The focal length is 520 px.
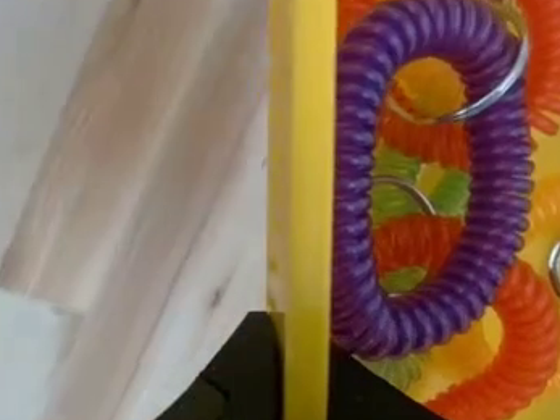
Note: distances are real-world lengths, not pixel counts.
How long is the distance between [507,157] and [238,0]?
162mm

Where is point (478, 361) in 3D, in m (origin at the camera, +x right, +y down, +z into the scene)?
(0.045, 0.035, 0.124)

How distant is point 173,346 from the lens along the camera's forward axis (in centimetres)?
26.1

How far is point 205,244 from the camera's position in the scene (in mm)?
255

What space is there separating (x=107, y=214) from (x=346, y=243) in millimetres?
165

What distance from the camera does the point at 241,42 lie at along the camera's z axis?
23.8 cm

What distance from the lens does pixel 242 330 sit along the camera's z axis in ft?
0.299

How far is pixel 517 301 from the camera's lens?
4.91 inches

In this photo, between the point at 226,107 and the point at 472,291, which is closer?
the point at 472,291

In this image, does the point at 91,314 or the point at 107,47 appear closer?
the point at 107,47

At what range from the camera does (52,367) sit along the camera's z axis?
9.33 inches

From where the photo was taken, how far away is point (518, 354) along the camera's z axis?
125 millimetres

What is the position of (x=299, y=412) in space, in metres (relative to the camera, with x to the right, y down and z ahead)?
(0.002, 0.025, 0.063)

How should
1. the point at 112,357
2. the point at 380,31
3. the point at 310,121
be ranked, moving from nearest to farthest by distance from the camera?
the point at 310,121 < the point at 380,31 < the point at 112,357

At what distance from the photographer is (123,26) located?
0.216m

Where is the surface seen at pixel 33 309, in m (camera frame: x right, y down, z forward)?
(-0.113, 0.045, 0.226)

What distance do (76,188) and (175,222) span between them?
0.048 m

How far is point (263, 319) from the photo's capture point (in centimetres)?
10.0

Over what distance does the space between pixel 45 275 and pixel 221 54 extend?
127mm

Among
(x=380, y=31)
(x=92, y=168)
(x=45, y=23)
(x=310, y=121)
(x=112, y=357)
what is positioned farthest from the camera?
(x=112, y=357)

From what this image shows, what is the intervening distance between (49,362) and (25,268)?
49 mm

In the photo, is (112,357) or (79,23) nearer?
(79,23)

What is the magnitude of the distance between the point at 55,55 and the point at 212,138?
0.075m
